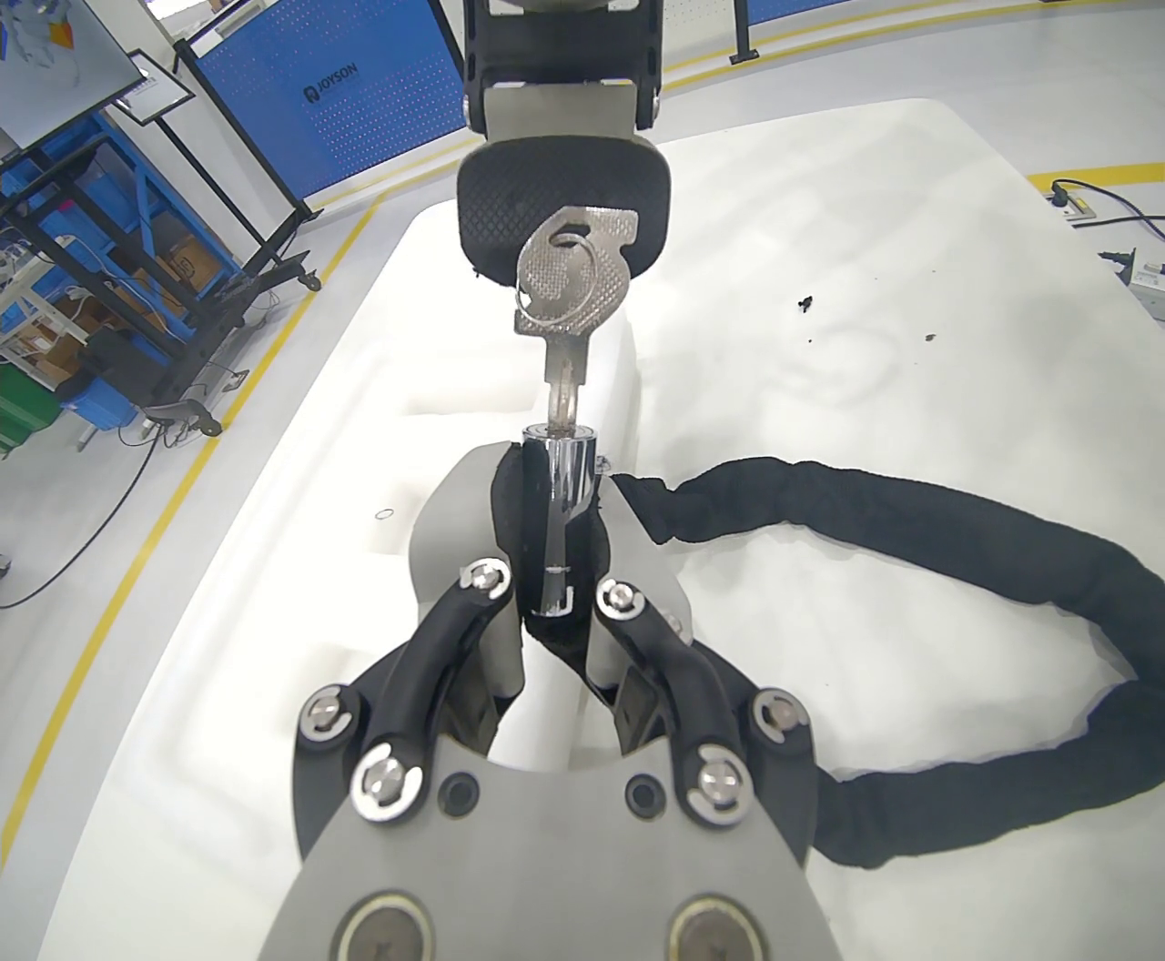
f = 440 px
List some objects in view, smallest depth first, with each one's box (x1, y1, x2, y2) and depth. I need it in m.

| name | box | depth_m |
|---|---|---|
| black rolling stand | [0, 137, 319, 436] | 1.787 |
| blue plastic bin | [84, 174, 139, 233] | 1.878 |
| blue plastic bin | [62, 334, 168, 430] | 2.105 |
| cardboard box | [168, 236, 221, 292] | 2.377 |
| blue perforated partition | [198, 0, 463, 198] | 2.456 |

